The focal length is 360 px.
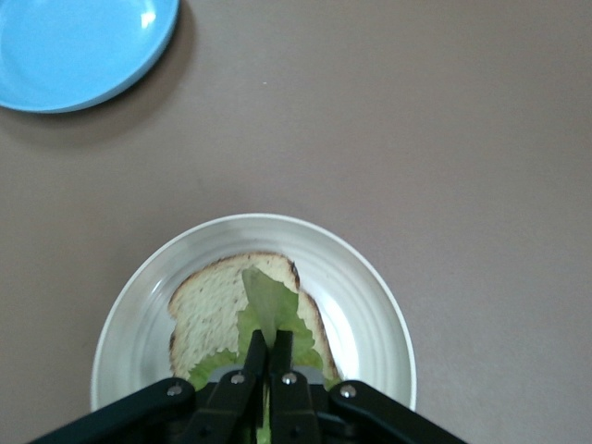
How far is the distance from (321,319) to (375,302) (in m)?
0.04

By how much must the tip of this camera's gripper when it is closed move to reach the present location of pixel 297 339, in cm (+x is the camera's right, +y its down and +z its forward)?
(1.0, -0.5, 0.4)

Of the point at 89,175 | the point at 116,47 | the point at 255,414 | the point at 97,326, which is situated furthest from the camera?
the point at 116,47

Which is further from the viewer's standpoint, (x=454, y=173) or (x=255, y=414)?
(x=454, y=173)

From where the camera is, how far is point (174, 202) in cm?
27.1

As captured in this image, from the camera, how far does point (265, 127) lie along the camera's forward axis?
283mm

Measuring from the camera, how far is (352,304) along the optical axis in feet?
0.77

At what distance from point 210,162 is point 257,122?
4.9cm

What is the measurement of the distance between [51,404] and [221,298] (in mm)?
137

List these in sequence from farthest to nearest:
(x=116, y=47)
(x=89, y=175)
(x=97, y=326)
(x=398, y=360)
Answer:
(x=116, y=47)
(x=89, y=175)
(x=97, y=326)
(x=398, y=360)

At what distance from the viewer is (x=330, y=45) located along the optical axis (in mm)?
298

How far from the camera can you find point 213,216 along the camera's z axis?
266 millimetres

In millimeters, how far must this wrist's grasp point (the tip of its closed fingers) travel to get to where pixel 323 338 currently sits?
69

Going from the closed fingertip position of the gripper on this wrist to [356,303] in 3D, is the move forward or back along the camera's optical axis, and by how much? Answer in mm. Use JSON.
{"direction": "forward", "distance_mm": 69}

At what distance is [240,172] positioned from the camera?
27.4cm

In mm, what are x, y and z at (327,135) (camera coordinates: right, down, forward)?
(23, -68, 277)

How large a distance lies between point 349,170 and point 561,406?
0.670 ft

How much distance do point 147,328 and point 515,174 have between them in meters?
0.28

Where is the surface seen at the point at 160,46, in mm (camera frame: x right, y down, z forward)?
(-111, -143, 286)

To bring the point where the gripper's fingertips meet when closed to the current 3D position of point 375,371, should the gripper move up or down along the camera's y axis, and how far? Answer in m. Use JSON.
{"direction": "down", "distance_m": 0.033}

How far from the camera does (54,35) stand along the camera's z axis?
31.3cm

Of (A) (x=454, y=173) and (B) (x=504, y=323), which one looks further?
(A) (x=454, y=173)

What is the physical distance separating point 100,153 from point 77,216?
54 millimetres

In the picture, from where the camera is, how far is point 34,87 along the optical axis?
29.7 centimetres

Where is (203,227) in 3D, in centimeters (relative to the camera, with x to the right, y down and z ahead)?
(-6.4, 0.2, 24.0)

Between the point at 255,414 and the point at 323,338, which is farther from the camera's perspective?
the point at 323,338

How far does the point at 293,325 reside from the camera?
16.6 centimetres
